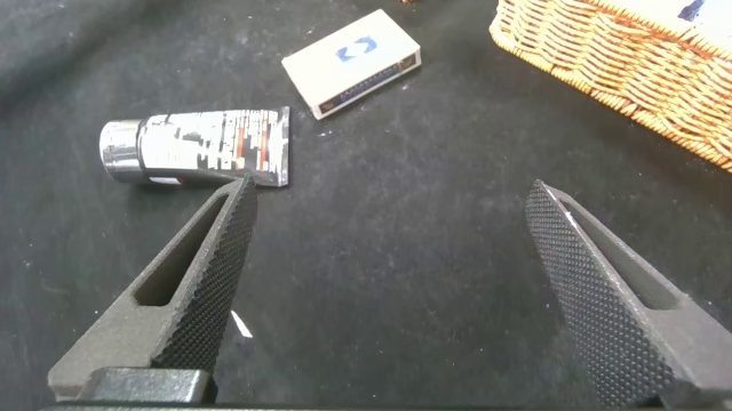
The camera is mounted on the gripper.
What length does the gold-edged card box at (350, 63) have?
0.096 m
How much distance separates the camera from the gold-edged card box at (350, 63)?
0.289 m
Depth estimate for the black squeeze tube at (195, 148), please.
0.261 m
